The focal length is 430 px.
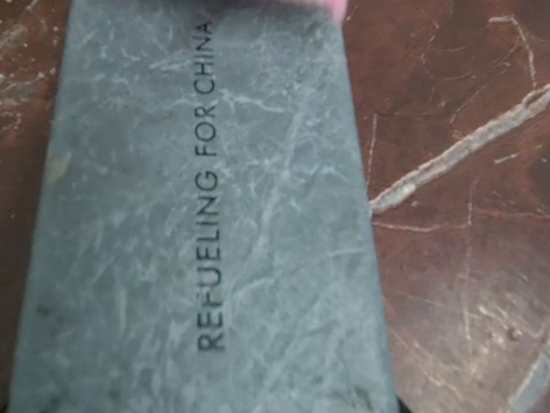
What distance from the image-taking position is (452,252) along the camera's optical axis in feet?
0.41

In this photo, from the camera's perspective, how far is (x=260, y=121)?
0.284 ft

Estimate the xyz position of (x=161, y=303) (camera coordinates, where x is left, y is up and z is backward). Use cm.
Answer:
(2.0, -1.5, -7.4)

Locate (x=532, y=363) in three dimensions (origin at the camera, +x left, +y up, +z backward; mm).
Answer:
(-59, -34, -121)

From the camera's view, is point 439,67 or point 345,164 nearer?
point 345,164

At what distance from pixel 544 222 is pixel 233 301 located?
0.10 metres

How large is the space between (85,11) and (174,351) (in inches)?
2.60

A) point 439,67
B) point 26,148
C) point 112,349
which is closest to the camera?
point 112,349

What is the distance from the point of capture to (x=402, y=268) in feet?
0.40

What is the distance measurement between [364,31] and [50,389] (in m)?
0.13

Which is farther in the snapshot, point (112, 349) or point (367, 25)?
point (367, 25)

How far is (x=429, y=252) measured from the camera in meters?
0.12

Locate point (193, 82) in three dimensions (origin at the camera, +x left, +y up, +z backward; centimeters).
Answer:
(1.7, 2.4, -8.5)

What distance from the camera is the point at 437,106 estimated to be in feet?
0.45

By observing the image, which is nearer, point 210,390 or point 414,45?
point 210,390

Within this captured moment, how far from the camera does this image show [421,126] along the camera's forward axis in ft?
0.44

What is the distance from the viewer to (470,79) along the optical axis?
0.14 metres

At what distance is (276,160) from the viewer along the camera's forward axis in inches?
3.36

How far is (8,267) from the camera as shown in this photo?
0.11 meters

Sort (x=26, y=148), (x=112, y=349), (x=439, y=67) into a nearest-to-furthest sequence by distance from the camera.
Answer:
(x=112, y=349) < (x=26, y=148) < (x=439, y=67)

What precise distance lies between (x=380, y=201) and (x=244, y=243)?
2.28 inches

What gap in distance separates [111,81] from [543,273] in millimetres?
117

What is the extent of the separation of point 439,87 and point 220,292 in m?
0.10
